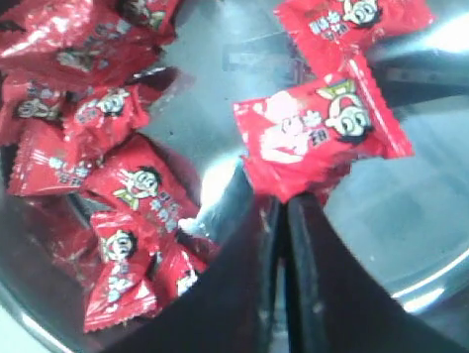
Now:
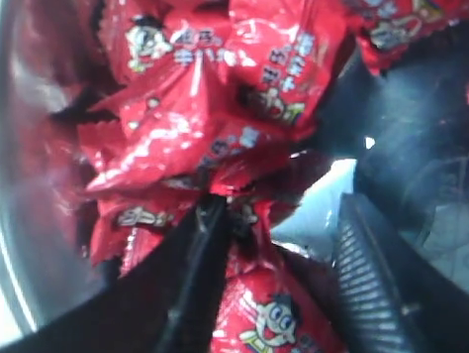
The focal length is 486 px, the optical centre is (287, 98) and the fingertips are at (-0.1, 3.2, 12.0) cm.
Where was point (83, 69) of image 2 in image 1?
out of view
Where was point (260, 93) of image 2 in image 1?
[132, 2]
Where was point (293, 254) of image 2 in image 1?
[157, 144]
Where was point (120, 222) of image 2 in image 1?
[19, 113]
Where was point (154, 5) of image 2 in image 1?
out of view
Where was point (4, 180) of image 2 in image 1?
out of view
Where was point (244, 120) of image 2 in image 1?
[120, 16]
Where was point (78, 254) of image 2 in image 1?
out of view
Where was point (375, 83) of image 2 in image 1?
[216, 5]
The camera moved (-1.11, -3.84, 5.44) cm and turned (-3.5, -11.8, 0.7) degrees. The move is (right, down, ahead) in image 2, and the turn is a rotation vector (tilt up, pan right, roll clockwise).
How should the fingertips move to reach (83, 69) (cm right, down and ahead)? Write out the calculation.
Match in image 1: out of view, so can't triangulate
Estimated depth ≈ 12.6 cm
Right of the camera = (x − centre x) × depth ÷ focal length = (83 − 287) × 12.6 ÷ 486 = -5.3 cm
Down from the camera = (y − centre y) × depth ÷ focal length = (69 − 98) × 12.6 ÷ 486 = -0.8 cm
From the fingertips = (right, down, depth) − fingertips = (-5.3, -0.8, 12.6) − (-0.1, 3.2, 12.0) = (-5.2, -4.0, 0.6) cm
If I closed now, would that point be between the fingertips? no
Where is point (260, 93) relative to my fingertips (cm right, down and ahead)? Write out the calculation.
Match in image 1: (132, 2)
Lens distortion: small
Corrected for the turn = (132, 2) rotated by (3.5, 11.8, -0.7) degrees = (234, -23)
Shift in y = -23 − 93 = -116 px
Pixels from centre = -23 − 98 = -121 px
Depth = (focal length × move down − pixels from centre × move ahead) ÷ shift = (486 × (-3.84) − (-121) × 5.44) ÷ (-116) = (-1866.24 − (-658.24)) ÷ (-116) = -1208 ÷ (-116) = 10.4 cm
Right of the camera = (x − centre x) × depth ÷ focal length = (260 − 287) × 10.4 ÷ 486 = -0.6 cm
Down from the camera = (y − centre y) × depth ÷ focal length = (93 − 98) × 10.4 ÷ 486 = -0.1 cm
From the fingertips = (right, down, depth) − fingertips = (-0.6, -0.1, 10.4) − (-0.1, 3.2, 12.0) = (-0.5, -3.3, -1.6) cm
If I closed now, would that point be between the fingertips? no
